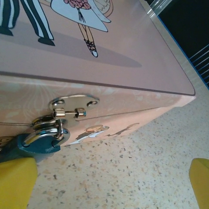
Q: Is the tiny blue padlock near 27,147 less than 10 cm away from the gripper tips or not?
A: yes
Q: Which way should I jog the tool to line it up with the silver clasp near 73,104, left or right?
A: My answer: left.
